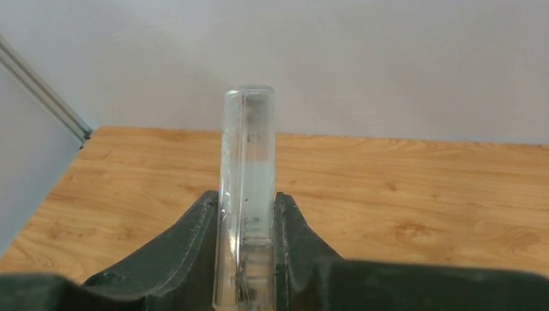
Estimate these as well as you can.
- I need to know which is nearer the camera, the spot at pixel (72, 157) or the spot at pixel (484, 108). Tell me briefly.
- It looks like the spot at pixel (484, 108) is nearer.
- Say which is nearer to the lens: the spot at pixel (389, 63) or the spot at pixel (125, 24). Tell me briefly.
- That would be the spot at pixel (389, 63).
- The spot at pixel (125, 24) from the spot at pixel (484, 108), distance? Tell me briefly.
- Around 0.538 meters.
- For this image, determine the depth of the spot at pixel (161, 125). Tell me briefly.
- Looks like 0.848 meters.
